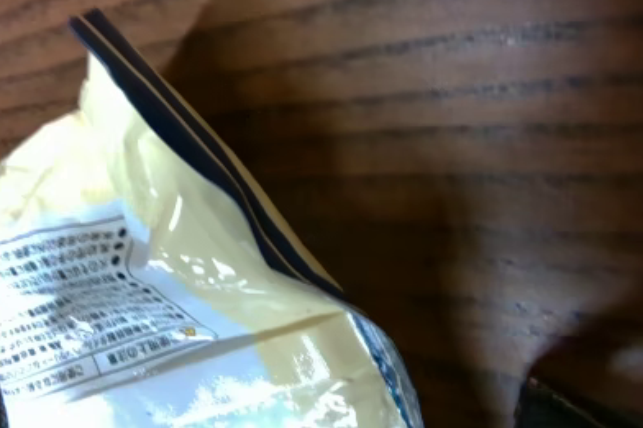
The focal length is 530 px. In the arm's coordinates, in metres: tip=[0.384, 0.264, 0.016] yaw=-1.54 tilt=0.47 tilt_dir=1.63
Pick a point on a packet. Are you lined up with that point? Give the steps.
Packet: pixel (109, 277)
Spot straight below the gripper: (269, 388)
Error right in the picture ~ -0.035 m
Error up in the picture ~ 0.016 m
Picture right, in the arm's axes = (cos(yaw), sin(yaw)) = (cos(-1.54), sin(-1.54)) = (0.031, -1.000)
Picture up, in the arm's axes = (-sin(yaw), cos(yaw)) = (1.000, 0.031)
Move = error right * picture right + error up * picture up = -0.035 * (0.031, -1.000) + 0.016 * (1.000, 0.031) = (0.015, 0.035) m
New position = tip + move = (0.384, 0.264) + (0.015, 0.035) = (0.399, 0.299) m
Distance to move = sqrt(0.015**2 + 0.035**2) = 0.038 m
Lined up (within 0.02 m)? 0.038 >= 0.02, so no
